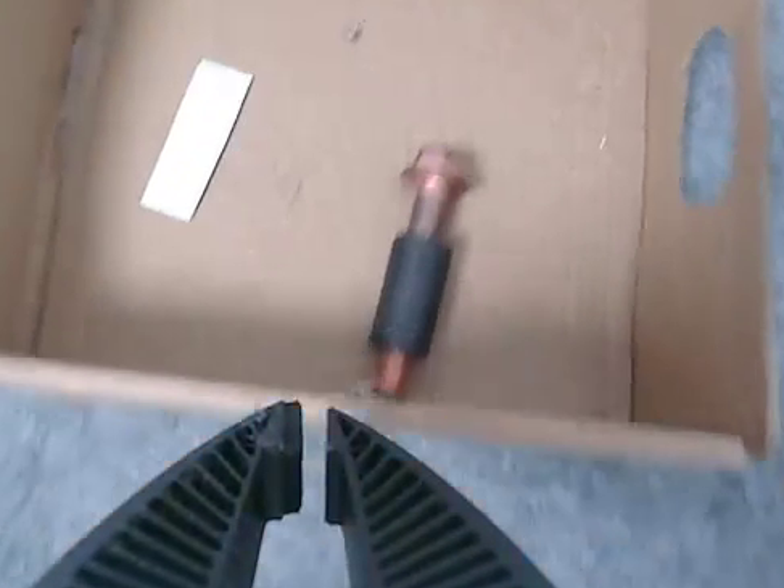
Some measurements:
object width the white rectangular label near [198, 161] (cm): 2
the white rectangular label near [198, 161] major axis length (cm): 5
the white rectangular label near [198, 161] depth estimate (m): 0.23
